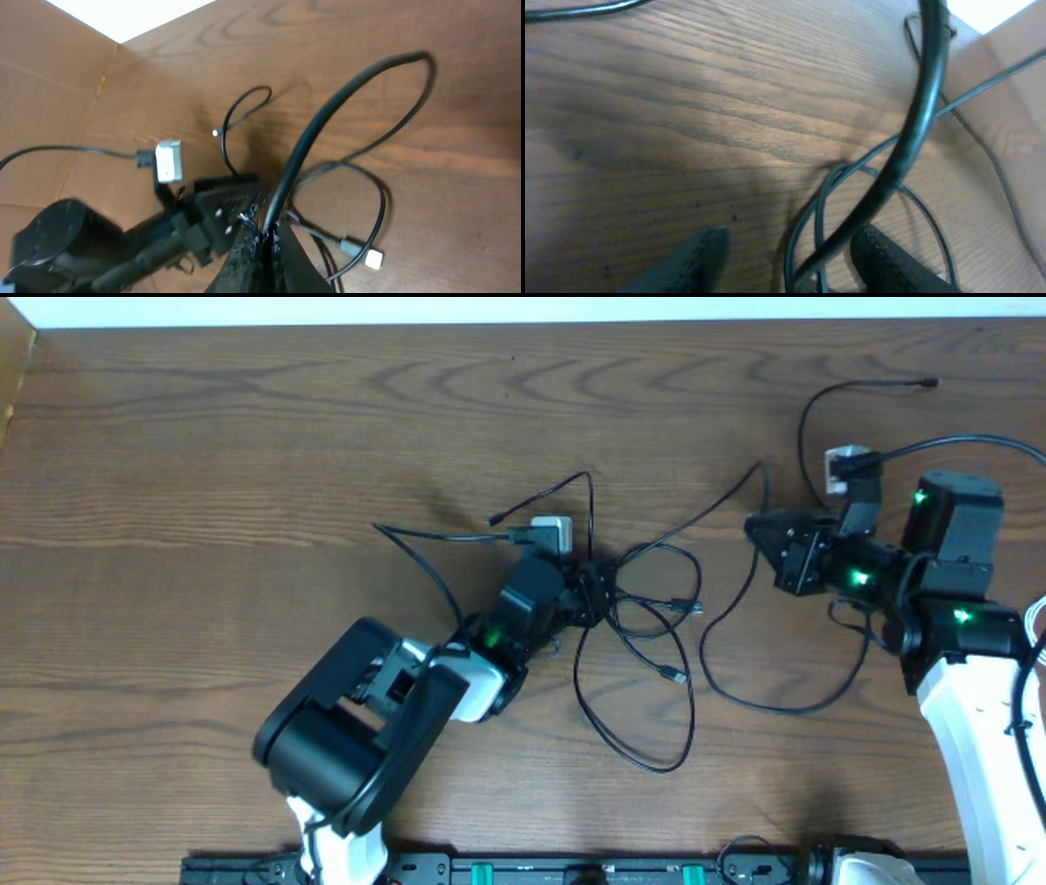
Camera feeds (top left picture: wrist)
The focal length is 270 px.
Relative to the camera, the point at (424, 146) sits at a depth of 25 cm.
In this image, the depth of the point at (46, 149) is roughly 81 cm.
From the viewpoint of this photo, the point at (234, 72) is 47 cm away.
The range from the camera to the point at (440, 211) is 23 cm.
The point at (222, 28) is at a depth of 55 cm.
